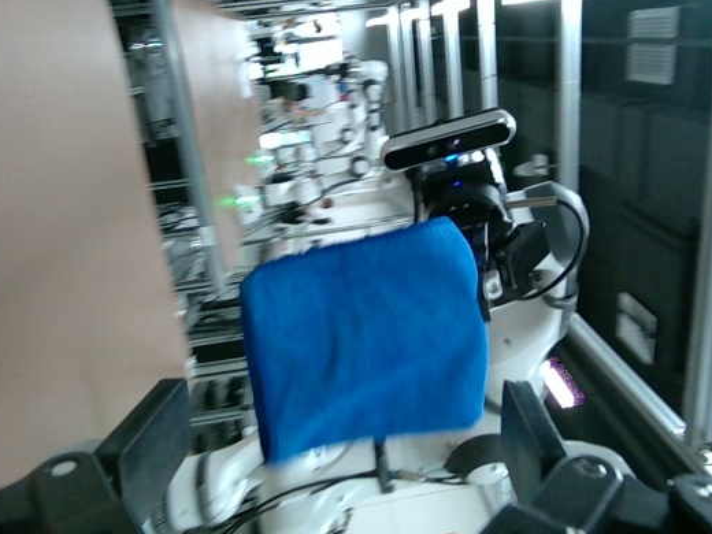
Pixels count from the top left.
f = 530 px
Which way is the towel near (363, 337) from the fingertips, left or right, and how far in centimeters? Right: 0.2 centimetres.
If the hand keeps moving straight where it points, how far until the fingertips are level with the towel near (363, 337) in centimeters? 10.9 centimetres.
